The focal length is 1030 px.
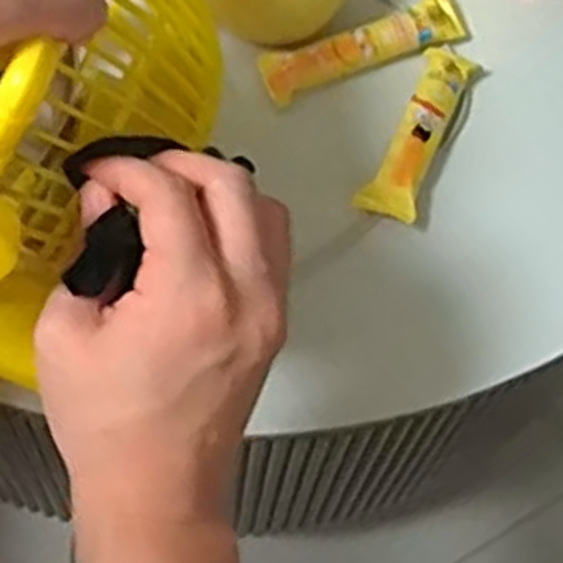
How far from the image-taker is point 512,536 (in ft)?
2.819

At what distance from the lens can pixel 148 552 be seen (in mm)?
348

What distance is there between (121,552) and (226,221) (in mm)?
123

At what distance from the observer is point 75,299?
14.54 inches

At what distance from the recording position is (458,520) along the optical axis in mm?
863

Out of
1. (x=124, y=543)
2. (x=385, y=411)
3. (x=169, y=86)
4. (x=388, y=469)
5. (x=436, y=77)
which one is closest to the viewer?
(x=124, y=543)

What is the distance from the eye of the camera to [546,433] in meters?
0.888

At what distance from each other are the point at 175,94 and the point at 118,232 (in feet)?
0.302

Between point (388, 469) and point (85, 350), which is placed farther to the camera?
point (388, 469)

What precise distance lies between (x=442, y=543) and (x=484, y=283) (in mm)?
336

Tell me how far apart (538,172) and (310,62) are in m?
0.152

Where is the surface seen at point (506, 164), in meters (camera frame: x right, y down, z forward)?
(0.135, -0.071, 0.635)

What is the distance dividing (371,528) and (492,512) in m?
0.099

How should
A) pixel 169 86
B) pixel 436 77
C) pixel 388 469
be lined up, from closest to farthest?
pixel 169 86
pixel 436 77
pixel 388 469

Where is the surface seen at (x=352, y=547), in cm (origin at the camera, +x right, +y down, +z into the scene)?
(5.6, 21.5, 85.4)

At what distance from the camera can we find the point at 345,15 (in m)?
0.680

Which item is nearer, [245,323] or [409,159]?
[245,323]

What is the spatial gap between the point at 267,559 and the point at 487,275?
36.1cm

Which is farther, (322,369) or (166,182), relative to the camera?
(322,369)

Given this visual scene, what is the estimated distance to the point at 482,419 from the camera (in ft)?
2.740

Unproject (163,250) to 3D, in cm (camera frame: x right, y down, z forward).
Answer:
(-4.2, -1.1, 36.2)

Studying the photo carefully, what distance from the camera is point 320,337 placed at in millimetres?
565

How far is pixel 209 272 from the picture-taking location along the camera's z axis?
1.165ft
